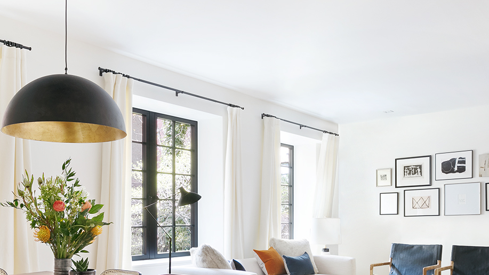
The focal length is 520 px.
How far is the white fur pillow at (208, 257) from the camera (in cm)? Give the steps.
Opposite edges: (191, 258), (229, 261)
True span ≈ 36.4 cm
Span in the image = √((229 - 191)² + (261 - 258)²) = 38 px
Depth = focal length · true span / span in the image = 520 · 36.4 / 38 = 498.1 cm
